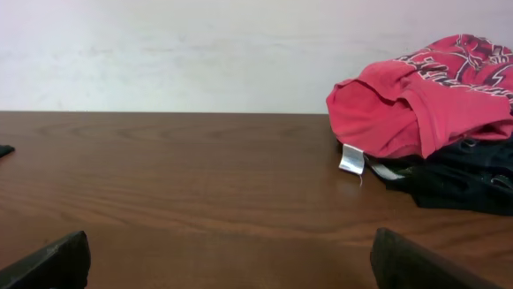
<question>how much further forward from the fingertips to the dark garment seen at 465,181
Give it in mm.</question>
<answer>203</answer>
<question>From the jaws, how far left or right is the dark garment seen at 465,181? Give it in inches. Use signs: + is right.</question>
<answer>10.4</answer>
